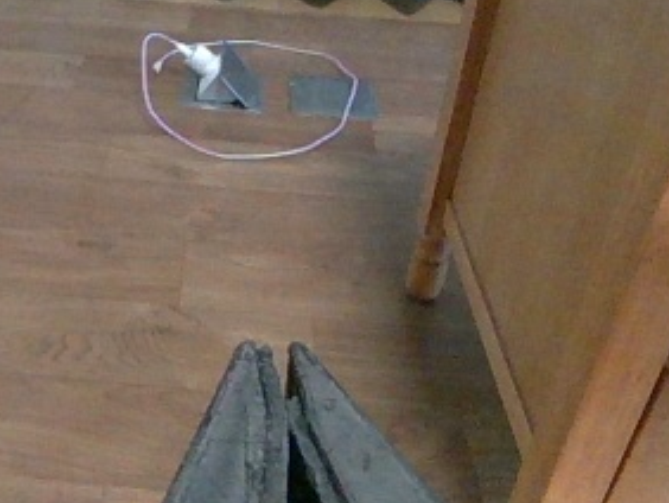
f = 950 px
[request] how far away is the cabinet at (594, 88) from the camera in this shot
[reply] 0.571m
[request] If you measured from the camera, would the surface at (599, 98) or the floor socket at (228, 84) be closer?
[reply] the surface at (599, 98)
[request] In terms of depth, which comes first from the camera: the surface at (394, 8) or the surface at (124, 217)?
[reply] the surface at (124, 217)
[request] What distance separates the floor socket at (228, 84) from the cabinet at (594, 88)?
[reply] 0.834m
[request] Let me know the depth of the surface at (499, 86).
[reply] 0.775m
